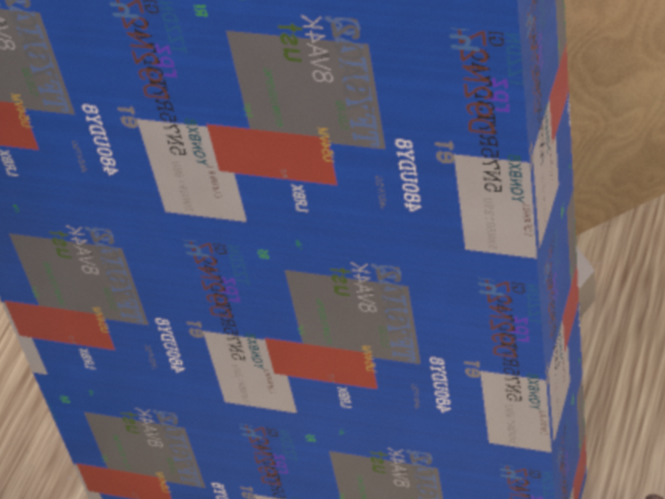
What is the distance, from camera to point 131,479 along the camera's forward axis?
2.273ft

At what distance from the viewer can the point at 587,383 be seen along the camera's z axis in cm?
72.2

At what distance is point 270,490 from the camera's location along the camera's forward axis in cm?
66.7

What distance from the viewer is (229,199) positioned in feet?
1.77

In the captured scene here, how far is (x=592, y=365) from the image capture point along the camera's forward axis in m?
0.73

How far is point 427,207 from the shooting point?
0.51m

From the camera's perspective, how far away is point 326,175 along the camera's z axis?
1.695ft

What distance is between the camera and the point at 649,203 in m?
0.79

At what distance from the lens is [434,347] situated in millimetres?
565
